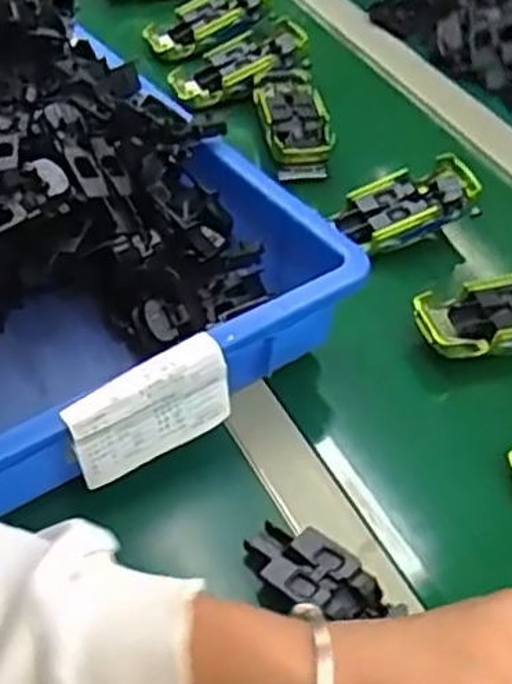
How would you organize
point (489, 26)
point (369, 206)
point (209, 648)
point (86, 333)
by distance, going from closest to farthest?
point (209, 648) → point (86, 333) → point (369, 206) → point (489, 26)

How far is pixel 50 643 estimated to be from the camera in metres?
0.275

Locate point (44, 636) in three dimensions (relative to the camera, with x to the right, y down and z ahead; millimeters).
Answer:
(-76, 106, 274)

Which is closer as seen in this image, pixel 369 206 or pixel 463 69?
pixel 369 206

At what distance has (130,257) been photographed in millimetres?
547

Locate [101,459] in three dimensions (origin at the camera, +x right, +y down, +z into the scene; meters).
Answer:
(-0.089, 0.068, 0.451)

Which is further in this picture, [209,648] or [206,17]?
[206,17]

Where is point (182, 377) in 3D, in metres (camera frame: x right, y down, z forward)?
(-0.042, 0.021, 0.456)

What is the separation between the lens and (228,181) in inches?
23.78

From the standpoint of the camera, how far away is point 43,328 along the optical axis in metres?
0.562

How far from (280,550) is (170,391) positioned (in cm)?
11.0

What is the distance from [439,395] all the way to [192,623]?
13.84 inches

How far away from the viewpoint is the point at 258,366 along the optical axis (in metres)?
0.537

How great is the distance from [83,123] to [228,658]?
15.71 inches

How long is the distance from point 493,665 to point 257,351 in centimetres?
28.1

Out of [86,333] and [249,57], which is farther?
[249,57]

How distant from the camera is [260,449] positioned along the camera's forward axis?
1.784 feet

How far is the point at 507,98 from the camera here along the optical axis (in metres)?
0.841

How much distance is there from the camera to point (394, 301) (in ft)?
2.180

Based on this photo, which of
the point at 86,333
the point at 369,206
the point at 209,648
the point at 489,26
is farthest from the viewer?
the point at 489,26

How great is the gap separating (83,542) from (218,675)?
0.075 meters

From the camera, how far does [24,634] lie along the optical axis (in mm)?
274

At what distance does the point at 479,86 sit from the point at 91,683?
0.729 meters
